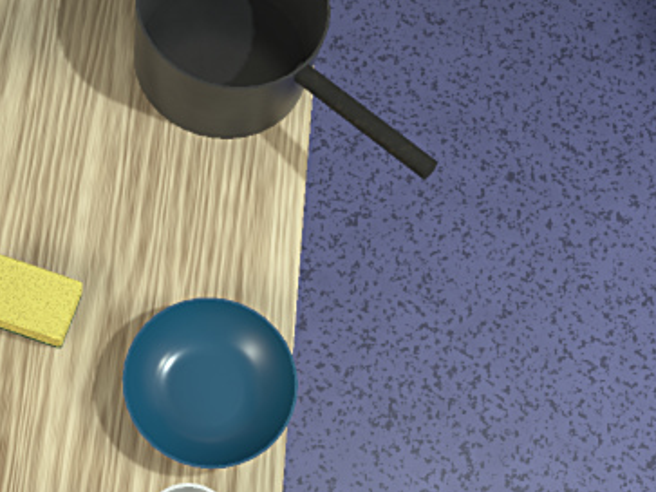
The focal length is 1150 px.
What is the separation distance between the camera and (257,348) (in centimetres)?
115.1

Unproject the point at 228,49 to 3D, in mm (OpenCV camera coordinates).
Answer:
(-110, -217, 1282)

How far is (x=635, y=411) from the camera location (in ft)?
6.542

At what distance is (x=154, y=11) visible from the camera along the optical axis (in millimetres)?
1282

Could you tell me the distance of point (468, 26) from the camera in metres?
2.214

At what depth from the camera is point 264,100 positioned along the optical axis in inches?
46.40

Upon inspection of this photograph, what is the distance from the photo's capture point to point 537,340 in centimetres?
200.6

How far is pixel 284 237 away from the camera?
47.94 inches

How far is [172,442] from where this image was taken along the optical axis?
1.098 m

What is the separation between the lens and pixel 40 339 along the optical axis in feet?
3.652

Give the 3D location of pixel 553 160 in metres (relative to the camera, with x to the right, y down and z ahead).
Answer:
(0.408, -0.155, 2.143)
